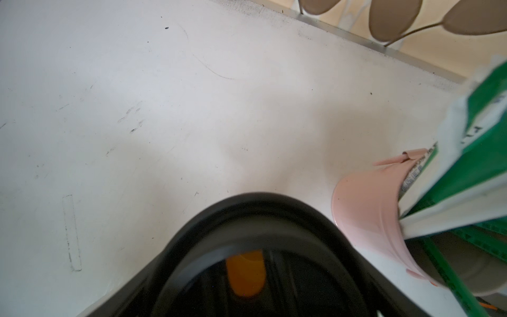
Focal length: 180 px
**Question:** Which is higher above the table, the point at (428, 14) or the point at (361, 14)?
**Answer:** The point at (428, 14)

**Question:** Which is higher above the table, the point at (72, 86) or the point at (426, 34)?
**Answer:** The point at (426, 34)

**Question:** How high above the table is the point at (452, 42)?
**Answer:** 1.3 inches

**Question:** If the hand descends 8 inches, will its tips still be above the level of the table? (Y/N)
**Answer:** N

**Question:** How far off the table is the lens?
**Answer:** 9.6 inches

